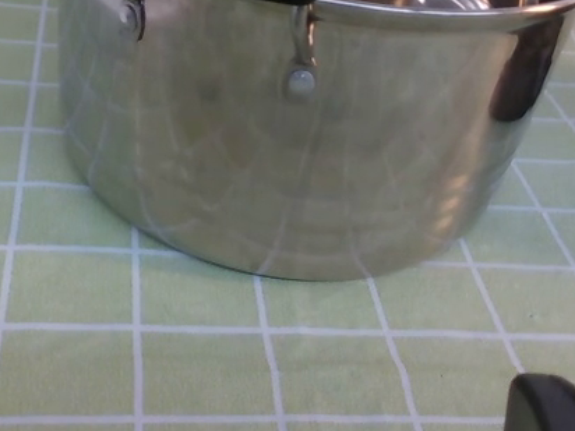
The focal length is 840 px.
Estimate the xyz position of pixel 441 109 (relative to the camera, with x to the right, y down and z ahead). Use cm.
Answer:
(5.2, -3.6, 29.1)

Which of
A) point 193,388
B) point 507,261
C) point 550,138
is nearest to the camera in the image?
point 193,388

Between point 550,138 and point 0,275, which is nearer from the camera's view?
point 0,275

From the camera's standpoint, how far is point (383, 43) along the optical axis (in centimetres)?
26.2

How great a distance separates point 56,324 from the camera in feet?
1.012

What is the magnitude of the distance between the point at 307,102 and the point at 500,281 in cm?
14.6

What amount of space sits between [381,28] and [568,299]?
0.573ft

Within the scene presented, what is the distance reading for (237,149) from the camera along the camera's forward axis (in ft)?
0.967

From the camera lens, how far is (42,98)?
16.51 inches

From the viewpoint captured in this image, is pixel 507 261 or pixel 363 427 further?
pixel 507 261

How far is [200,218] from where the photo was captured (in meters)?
0.324

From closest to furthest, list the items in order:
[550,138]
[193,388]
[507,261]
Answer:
1. [193,388]
2. [507,261]
3. [550,138]

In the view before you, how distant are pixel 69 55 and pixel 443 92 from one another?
0.469ft

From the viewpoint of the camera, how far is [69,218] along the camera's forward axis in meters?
0.354

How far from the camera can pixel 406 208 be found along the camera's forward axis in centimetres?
32.7

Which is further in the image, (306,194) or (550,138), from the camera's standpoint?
(550,138)

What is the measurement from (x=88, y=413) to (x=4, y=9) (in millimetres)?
289

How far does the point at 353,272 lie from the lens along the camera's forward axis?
0.348 meters

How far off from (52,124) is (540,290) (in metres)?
0.238

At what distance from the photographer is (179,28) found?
26.0 cm

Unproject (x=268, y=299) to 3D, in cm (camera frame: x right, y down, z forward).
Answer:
(-0.8, 3.4, 33.8)

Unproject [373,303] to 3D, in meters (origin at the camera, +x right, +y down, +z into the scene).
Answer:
(0.035, 0.036, 0.348)

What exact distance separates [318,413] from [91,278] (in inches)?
4.09
